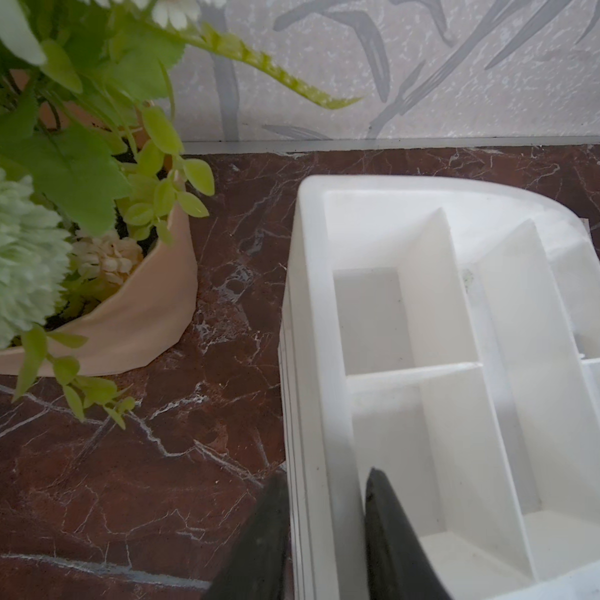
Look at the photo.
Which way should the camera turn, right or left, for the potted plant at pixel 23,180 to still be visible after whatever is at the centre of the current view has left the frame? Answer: left
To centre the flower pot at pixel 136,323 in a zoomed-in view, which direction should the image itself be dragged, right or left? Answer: right
